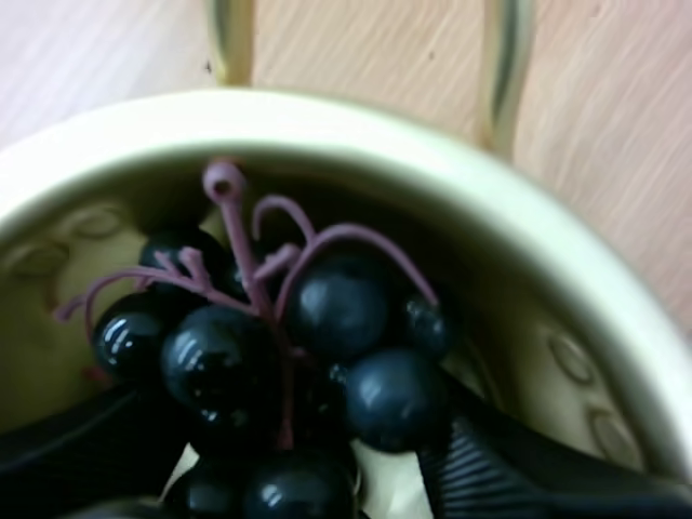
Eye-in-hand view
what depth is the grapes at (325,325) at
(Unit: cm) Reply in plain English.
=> In camera coordinates, the grapes at (325,325) has a depth of 7.9 cm.
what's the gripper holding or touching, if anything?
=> looks like the bunch of dark grapes
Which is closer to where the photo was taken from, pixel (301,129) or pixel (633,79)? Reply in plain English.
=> Comparing pixel (301,129) and pixel (633,79), the smaller distance from the camera belongs to pixel (301,129).
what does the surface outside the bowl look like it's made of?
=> light-coloured wood or wood-look laminate
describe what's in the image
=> A bunch of shiny dark grapes with purplish stems sits in a pale cream or yellowish bowl on a light wood-look surface, with black ribbed gripper fingers reaching in from the bottom.
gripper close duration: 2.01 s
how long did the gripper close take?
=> The gripper close took 2.01 s.
